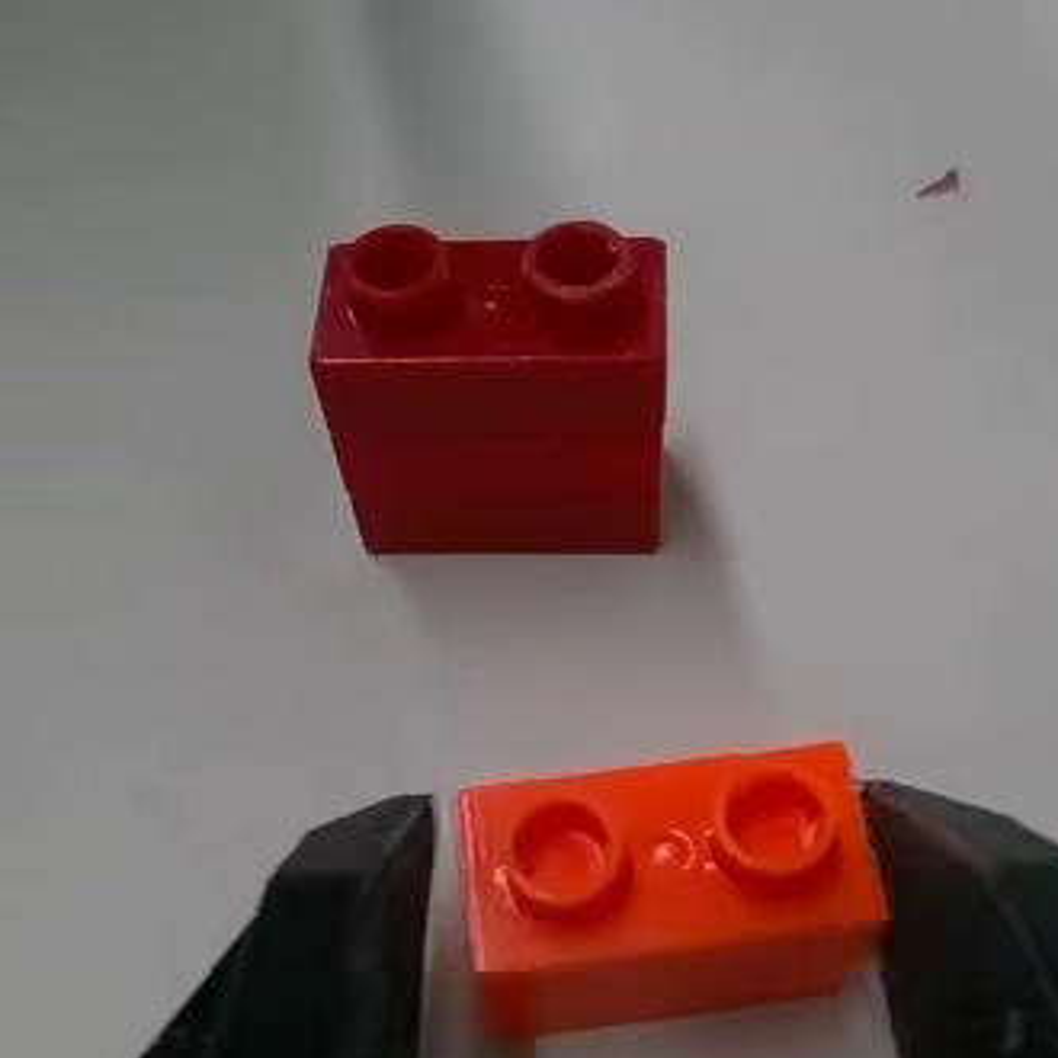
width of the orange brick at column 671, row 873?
21 mm or so.
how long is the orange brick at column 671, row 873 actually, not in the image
31 mm.
